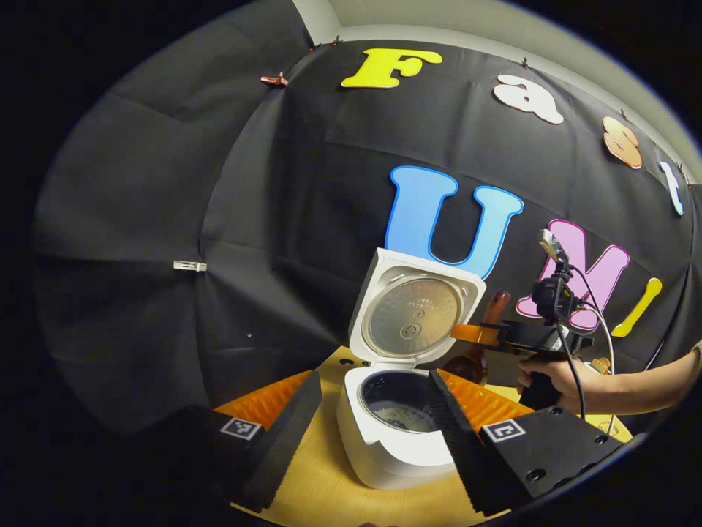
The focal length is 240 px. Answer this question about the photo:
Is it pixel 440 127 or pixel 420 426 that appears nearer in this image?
pixel 420 426

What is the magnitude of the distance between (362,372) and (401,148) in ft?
1.914

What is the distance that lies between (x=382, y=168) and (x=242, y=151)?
0.393m

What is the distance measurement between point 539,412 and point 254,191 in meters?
0.713

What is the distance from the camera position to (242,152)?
1.748 feet

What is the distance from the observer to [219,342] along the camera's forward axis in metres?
0.607

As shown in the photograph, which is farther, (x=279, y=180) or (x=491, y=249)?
(x=279, y=180)

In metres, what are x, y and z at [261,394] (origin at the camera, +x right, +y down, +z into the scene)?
(-0.052, 0.080, 0.104)

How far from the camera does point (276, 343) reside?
0.729 metres

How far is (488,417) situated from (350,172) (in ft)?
1.964

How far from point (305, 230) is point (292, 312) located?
0.951 feet

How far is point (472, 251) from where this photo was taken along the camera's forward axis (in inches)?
20.09

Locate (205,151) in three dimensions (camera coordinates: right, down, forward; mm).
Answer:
(-378, -320, 444)

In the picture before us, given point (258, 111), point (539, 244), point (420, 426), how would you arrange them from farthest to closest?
point (258, 111) > point (539, 244) > point (420, 426)

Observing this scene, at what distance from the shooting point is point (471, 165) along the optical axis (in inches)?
18.46

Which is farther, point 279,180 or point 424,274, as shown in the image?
point 279,180

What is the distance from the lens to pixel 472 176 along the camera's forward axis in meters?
0.473

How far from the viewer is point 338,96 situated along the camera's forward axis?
521 millimetres

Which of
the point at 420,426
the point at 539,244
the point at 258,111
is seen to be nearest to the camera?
the point at 420,426

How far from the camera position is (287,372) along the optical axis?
75.1cm

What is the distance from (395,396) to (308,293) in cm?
40.2

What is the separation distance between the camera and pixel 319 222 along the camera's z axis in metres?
0.609

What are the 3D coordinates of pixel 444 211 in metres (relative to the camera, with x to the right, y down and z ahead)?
(0.221, -0.144, 0.512)
